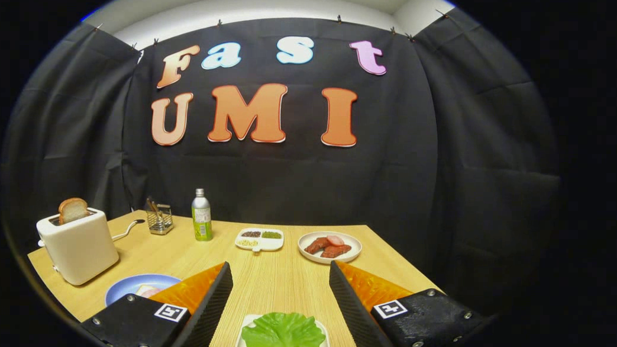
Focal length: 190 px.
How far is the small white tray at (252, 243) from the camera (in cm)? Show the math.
Real span ~ 16.5 cm
Edges: (235, 239), (283, 239)
Span in the image = 283 - 235 = 48 px
Distance = focal length * real span / span in the image = 190 * 16.5 / 48 = 65.3 cm
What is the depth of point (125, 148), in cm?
91.9
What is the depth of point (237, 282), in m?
0.405
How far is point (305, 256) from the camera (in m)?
0.531
